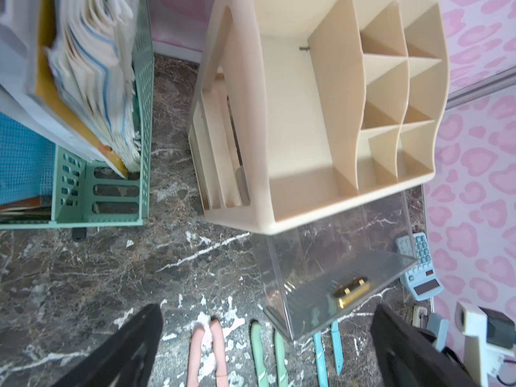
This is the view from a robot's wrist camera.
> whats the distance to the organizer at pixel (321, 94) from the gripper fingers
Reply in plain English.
The organizer at pixel (321, 94) sits 17.7 centimetres from the gripper's fingertips.
